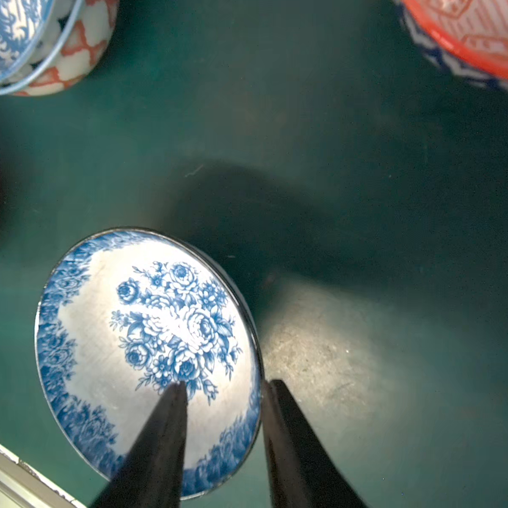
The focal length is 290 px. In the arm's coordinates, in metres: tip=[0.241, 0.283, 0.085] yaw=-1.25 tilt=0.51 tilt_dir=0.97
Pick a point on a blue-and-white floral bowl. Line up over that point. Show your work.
Blue-and-white floral bowl: pixel (143, 320)
Going straight down, the gripper lands at: (254, 359)
Error right in the image ≈ -0.065 m
Error up in the image ≈ 0.007 m
Image right, in the arm's axes = (cos(yaw), sin(yaw)) = (cos(-1.25), sin(-1.25)) = (0.315, -0.949)
Image up, in the arm's axes = (-sin(yaw), cos(yaw)) = (0.949, 0.315)
Move = error right × image right + error up × image up = -0.065 × (0.315, -0.949) + 0.007 × (0.949, 0.315) = (-0.014, 0.064) m
Target = tip + move = (0.241, 0.283) + (-0.014, 0.064) = (0.227, 0.347) m
Distance to move = √((-0.014)² + 0.064²) = 0.066 m
Already lined up (within 0.02 m)? 0.066 ≥ 0.02, so no
